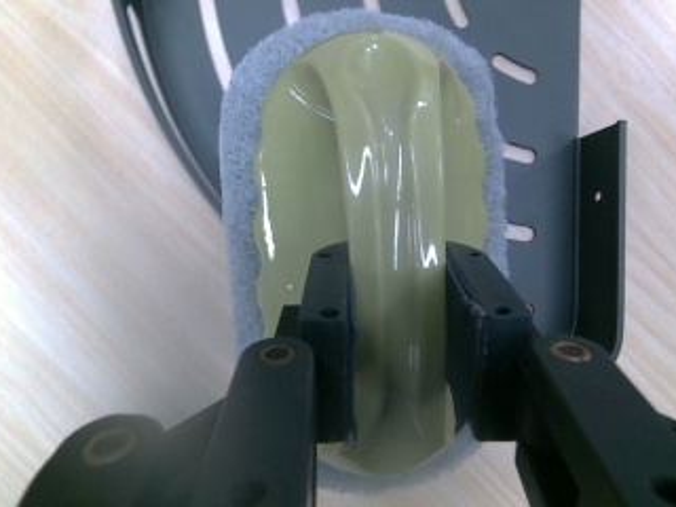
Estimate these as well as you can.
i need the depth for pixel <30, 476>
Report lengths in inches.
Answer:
9.2
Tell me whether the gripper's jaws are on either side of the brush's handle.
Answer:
Yes, they are.
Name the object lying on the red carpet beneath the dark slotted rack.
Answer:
The surface is pale wood-grain, not red carpet.
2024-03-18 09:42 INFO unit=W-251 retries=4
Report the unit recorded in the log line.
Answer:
The unit recorded in the log line is W-251.
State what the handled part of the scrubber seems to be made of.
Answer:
It seems to be made of shiny, smooth plastic.
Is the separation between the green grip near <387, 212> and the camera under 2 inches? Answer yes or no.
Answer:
no
